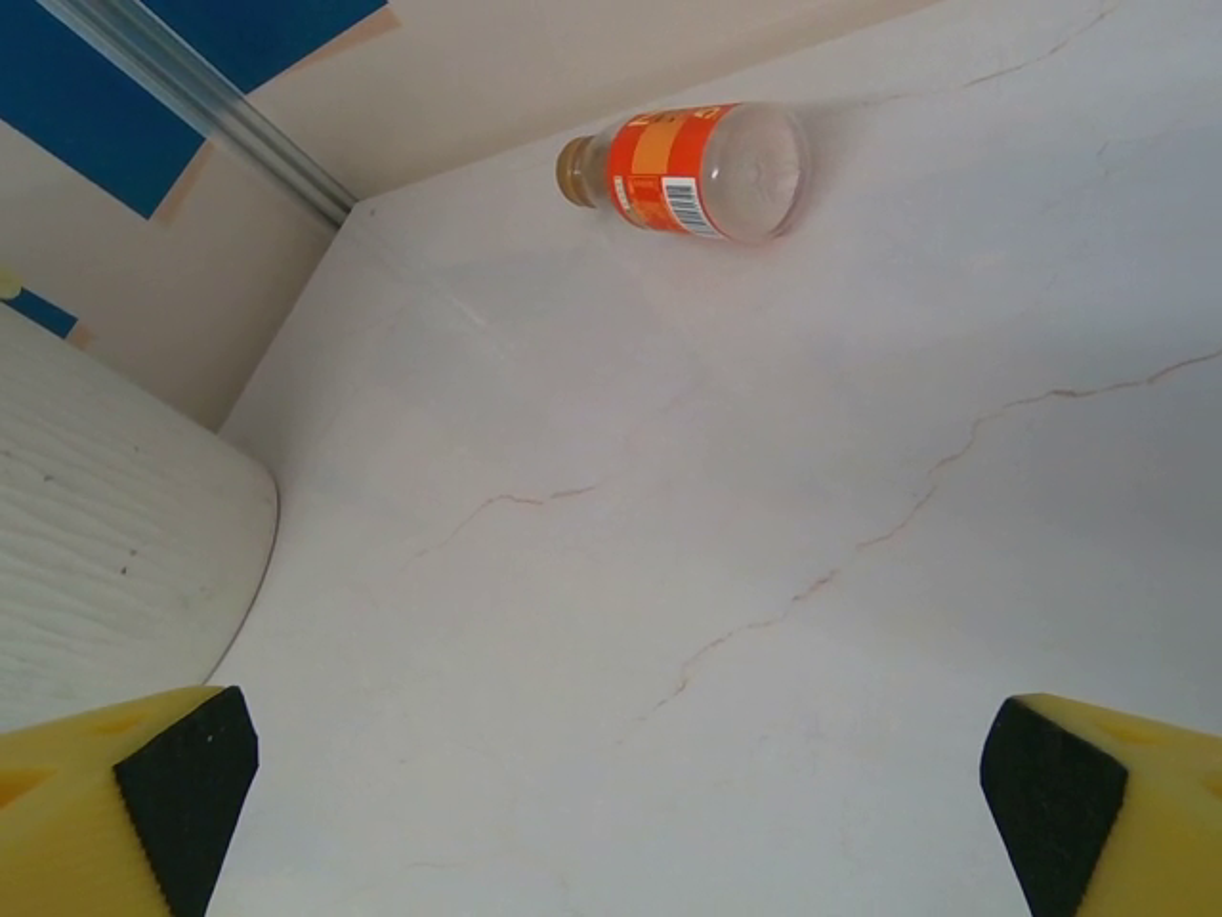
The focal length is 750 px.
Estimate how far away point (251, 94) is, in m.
0.683
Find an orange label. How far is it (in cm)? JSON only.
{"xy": [655, 157], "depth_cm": 34.4}
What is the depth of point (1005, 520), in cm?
23.0
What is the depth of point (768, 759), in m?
0.237
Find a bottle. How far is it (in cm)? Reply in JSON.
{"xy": [718, 170], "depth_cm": 32.5}
